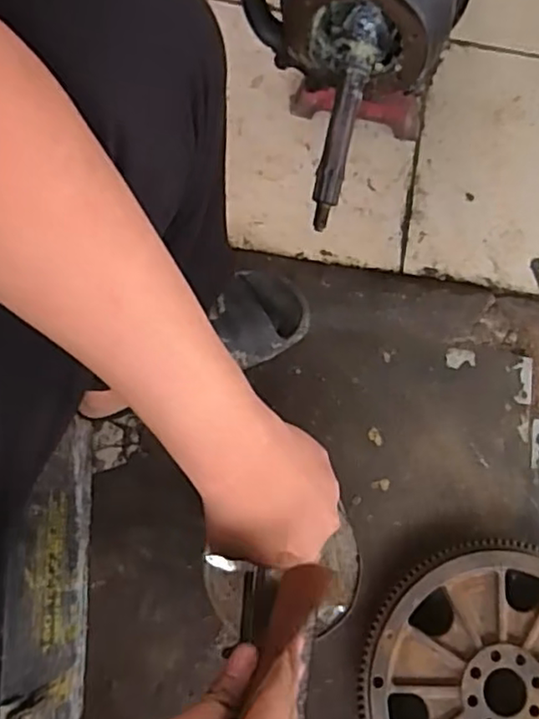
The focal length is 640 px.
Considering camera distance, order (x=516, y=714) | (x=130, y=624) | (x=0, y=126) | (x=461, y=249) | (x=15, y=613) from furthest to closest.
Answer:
1. (x=461, y=249)
2. (x=130, y=624)
3. (x=516, y=714)
4. (x=15, y=613)
5. (x=0, y=126)

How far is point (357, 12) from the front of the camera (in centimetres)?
59.6

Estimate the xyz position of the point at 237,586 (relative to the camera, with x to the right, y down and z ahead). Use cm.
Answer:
(-2.9, 22.0, 61.6)

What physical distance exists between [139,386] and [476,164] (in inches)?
27.54

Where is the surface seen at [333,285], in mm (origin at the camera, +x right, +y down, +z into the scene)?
(86, -96, 831)

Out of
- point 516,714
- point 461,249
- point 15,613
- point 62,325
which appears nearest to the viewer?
point 62,325

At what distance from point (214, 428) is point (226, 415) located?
0.01 meters

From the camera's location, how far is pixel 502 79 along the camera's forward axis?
0.91 metres

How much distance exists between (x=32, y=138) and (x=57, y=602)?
0.51m

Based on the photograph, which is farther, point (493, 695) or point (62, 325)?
point (493, 695)

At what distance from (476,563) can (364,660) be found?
0.17 metres

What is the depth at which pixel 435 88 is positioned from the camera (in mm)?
906

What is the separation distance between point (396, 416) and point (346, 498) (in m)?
0.12

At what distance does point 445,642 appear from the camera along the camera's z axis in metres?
0.69

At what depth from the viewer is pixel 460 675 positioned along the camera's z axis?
2.202 feet

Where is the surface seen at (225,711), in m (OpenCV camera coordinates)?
(-0.022, 0.180, 0.324)

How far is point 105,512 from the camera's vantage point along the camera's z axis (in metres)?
0.78

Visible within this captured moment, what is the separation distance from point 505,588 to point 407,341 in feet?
1.05

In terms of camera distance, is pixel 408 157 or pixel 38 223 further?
pixel 408 157

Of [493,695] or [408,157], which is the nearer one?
[493,695]

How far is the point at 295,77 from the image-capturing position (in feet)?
3.04

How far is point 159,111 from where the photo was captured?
37.2cm

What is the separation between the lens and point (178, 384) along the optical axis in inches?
13.86
